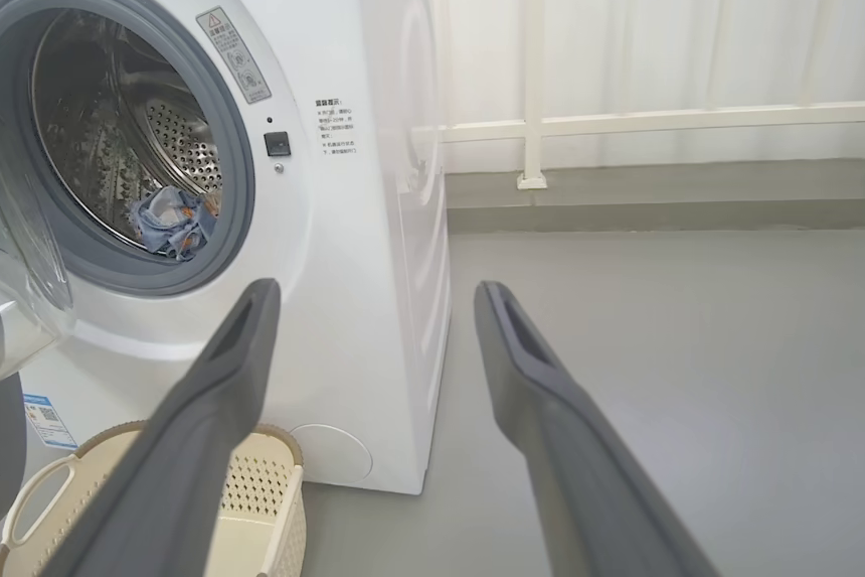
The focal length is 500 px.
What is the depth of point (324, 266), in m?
0.48
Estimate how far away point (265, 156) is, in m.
0.47
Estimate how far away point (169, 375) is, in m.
0.61
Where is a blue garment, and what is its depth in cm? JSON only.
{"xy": [173, 221], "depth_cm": 63.7}
